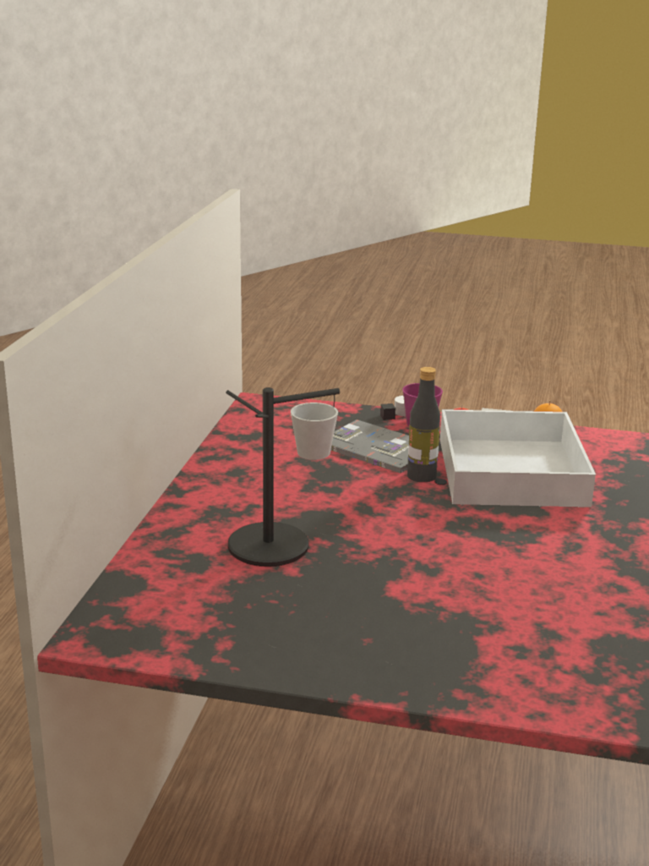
Q1. In terms of depth, which comes first from the camera: the cup at (313, 429) or the block at (388, 411)? Reply in plain English.
A1. The nearer one is the cup.

Q2. Say which is nearer to the lens: pixel (357, 731) or pixel (398, 312). Reply in plain English.
A2. Pixel (357, 731) is nearer the lens.

Q3. For the log: distance between the bin at (515, 452) and the block at (388, 411)? Reply in plain English.
A3. About 0.31 m, straight-line.

